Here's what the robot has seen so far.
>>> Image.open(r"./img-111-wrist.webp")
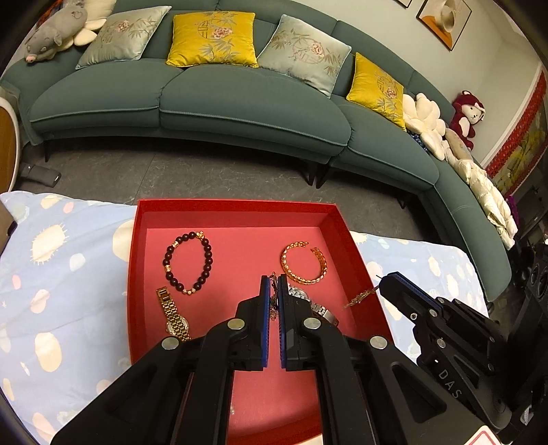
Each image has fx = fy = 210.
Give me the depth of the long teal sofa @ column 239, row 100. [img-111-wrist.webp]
about 58.1 cm

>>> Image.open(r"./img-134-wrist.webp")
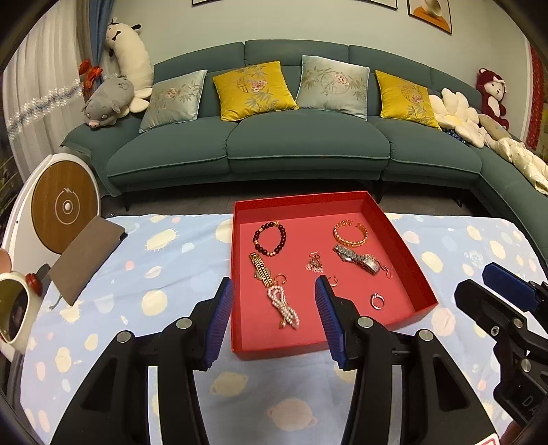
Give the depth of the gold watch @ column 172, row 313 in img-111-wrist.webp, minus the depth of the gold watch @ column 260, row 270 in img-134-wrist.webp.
-12.5 cm

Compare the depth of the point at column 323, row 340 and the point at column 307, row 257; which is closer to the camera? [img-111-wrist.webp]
the point at column 323, row 340

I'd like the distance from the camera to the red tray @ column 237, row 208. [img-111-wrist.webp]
about 22.8 cm

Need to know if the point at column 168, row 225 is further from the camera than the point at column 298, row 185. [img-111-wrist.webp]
no

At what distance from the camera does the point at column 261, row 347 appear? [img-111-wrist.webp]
about 7.2 cm

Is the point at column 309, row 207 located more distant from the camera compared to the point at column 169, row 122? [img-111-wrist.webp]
no

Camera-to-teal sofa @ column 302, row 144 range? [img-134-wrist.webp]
about 78.0 cm

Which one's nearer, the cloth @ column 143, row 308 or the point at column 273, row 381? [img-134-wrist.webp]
the point at column 273, row 381

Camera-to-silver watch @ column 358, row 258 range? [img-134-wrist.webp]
about 29.2 cm

